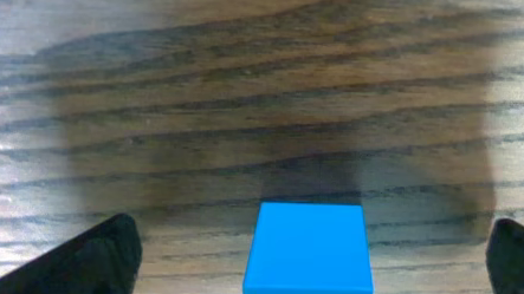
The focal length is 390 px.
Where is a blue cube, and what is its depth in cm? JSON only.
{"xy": [308, 265], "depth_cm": 8.0}
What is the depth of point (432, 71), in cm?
8.3
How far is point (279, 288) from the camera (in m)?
0.074
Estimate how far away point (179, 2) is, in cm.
7.8
